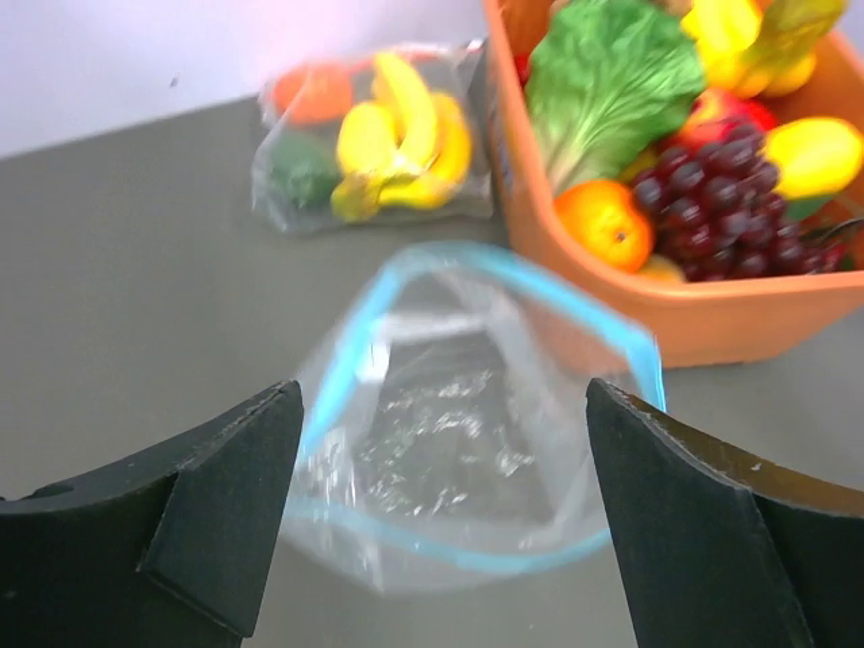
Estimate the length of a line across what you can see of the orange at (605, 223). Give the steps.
True size: about 6.8 cm
Opposite edges: (581, 183), (635, 270)
Apparent size = sqrt((635 - 581)^2 + (270 - 183)^2) = 102 px
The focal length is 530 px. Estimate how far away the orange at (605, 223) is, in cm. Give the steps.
Distance = focal length * true size / apparent size = 530 * 6.8 / 102 = 35.3 cm
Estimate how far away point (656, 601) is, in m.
0.10
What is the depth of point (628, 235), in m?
0.33
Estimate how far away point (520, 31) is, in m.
0.50
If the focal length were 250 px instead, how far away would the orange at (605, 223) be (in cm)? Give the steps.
Distance = focal length * true size / apparent size = 250 * 6.8 / 102 = 16.7 cm
